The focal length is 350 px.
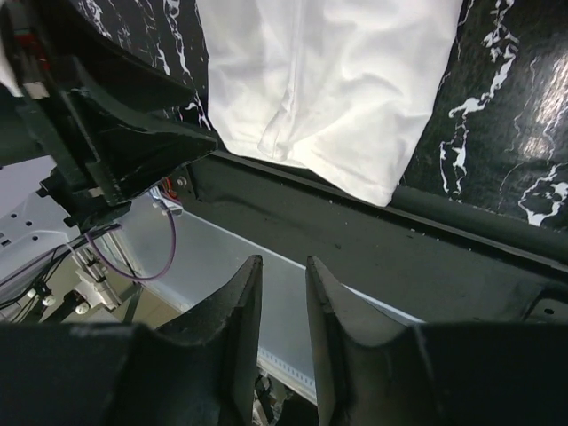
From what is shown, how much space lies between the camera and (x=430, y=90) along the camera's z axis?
0.763 feet

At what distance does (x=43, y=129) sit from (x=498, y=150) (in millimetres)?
277

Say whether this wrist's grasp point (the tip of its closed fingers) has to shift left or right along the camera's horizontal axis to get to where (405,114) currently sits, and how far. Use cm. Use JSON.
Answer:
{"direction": "right", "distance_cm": 8.7}

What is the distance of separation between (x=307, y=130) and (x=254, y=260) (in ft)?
0.609

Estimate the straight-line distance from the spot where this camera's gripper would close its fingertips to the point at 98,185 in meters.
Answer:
0.138

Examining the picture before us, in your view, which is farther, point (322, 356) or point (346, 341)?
point (322, 356)

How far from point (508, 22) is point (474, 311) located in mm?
244

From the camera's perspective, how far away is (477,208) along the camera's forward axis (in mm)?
268

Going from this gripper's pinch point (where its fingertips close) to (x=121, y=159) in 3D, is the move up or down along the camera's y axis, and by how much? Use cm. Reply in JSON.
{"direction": "up", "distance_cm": 5.6}

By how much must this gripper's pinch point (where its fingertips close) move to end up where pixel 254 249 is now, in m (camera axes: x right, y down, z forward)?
(-0.046, 0.028, 0.355)

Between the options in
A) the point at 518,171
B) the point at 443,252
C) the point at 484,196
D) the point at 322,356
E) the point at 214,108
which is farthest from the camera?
the point at 214,108

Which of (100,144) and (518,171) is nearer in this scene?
(100,144)

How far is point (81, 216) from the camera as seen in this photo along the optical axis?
424mm

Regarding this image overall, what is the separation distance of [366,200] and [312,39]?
131 millimetres

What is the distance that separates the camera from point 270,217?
43.5cm

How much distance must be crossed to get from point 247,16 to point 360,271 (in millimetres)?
275

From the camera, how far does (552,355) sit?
0.032m

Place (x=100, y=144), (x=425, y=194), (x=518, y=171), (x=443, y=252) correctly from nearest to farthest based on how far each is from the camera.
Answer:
(x=100, y=144) → (x=518, y=171) → (x=425, y=194) → (x=443, y=252)

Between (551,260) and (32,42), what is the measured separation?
35.7cm

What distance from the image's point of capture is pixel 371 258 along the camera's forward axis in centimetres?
36.9

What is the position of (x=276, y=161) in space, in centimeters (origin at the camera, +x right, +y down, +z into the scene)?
(-1.1, -5.4, 34.0)

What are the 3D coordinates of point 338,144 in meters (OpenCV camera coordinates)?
(0.043, -0.061, 0.291)

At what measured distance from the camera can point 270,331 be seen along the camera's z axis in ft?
2.159

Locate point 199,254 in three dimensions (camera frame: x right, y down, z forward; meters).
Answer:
(-0.162, 0.069, 0.639)

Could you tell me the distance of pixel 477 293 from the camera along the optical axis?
312 mm

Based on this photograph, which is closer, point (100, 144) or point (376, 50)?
point (100, 144)

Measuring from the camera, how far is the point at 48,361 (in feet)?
0.105
